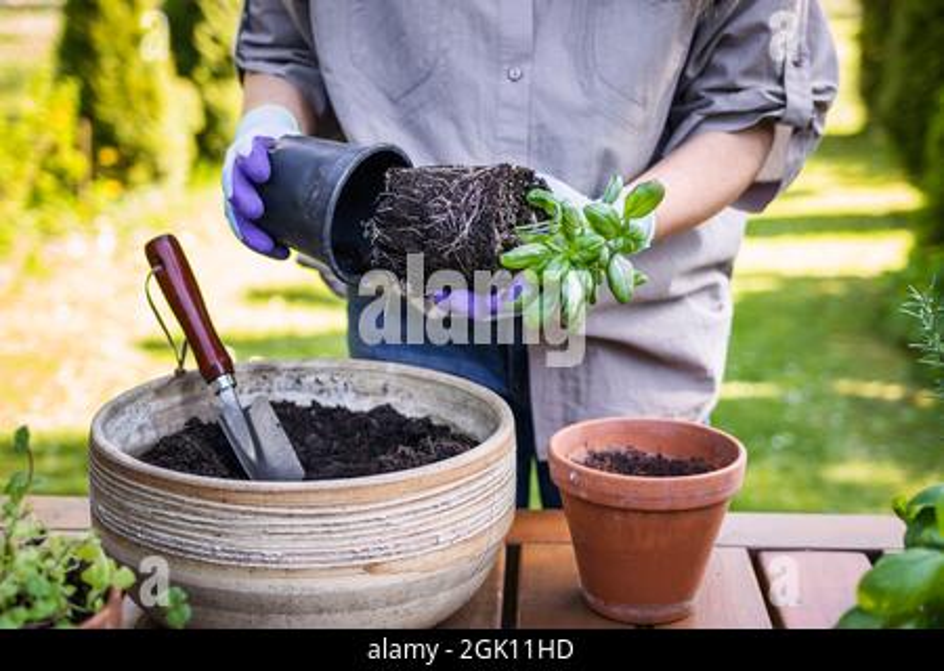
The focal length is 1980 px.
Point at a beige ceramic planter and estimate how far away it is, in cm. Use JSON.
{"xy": [309, 521], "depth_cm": 132.5}
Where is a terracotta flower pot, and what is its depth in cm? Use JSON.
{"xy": [645, 514], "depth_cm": 143.4}
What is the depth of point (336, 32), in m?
1.80
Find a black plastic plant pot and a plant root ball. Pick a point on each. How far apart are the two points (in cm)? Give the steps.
Black plastic plant pot: at (326, 198), depth: about 144.6 cm
Plant root ball: at (449, 217), depth: about 142.5 cm
Offset in the image plane: about 9.2 cm
Depth offset = 144.6 - 142.5 = 2.1 cm
Total distance = sqrt(offset in the image plane^2 + depth offset^2) = sqrt(9.2^2 + 2.1^2) = 9.4 cm
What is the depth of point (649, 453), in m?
1.55
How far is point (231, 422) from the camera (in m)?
1.48
